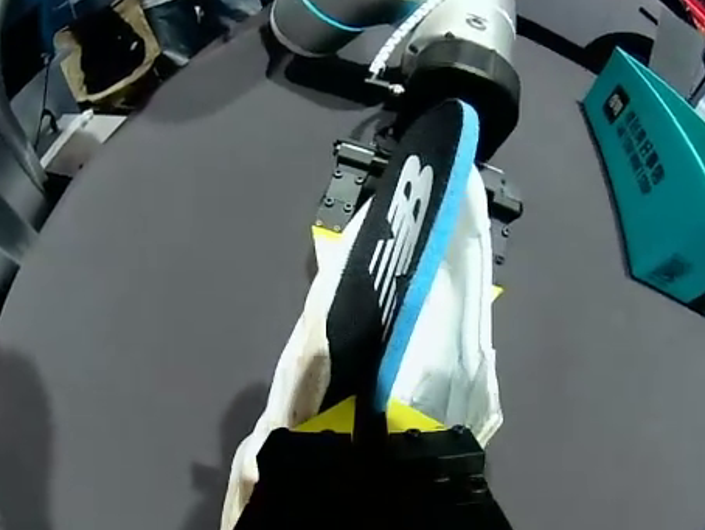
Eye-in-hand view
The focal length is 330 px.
* **sensor-to-surface at (117, 384) distance:** 182 millimeters
* **viewer distance to the surface at (356, 2):** 226 millimeters
* **farther one between the surface at (547, 394) and the surface at (253, 201):** The surface at (253, 201)
